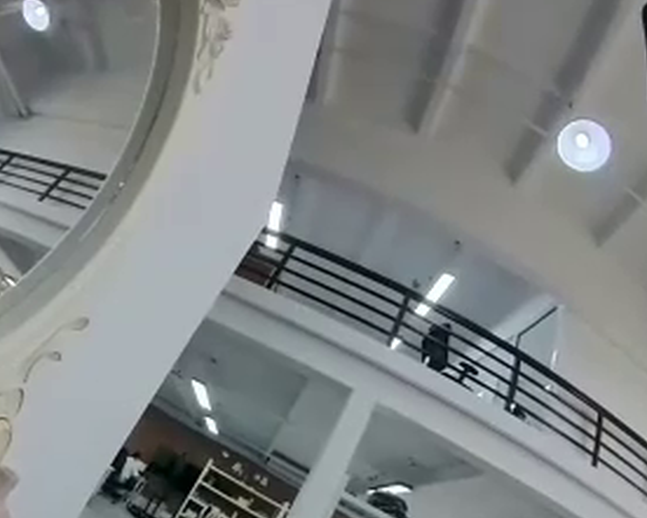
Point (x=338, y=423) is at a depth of 269.3 centimetres.
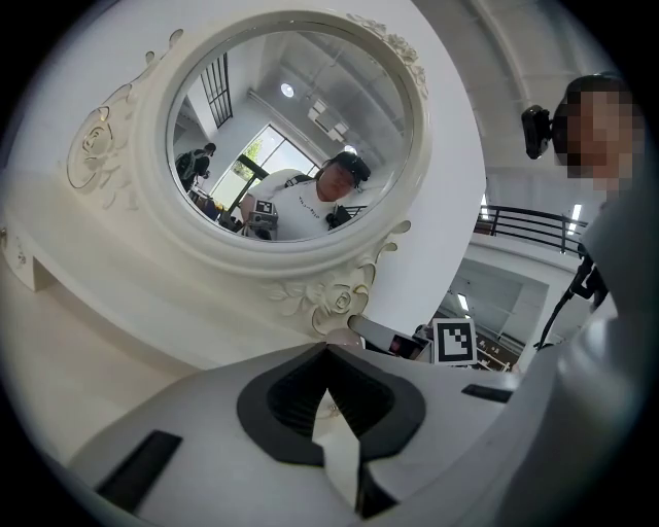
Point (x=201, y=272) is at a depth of 18.3 centimetres.
